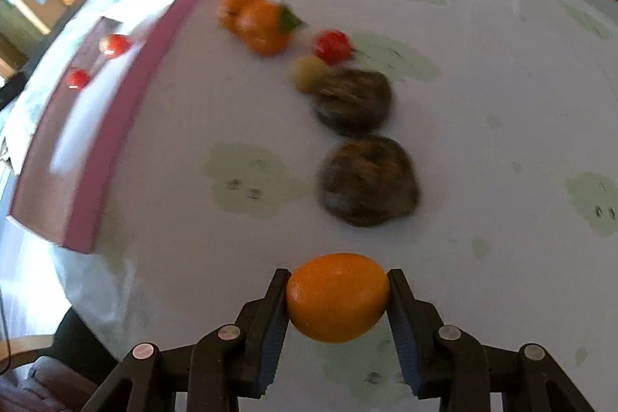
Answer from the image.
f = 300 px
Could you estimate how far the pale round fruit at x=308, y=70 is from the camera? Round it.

About 17 centimetres

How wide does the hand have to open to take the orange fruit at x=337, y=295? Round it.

About 4 centimetres

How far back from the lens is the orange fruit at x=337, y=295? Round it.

About 9 centimetres

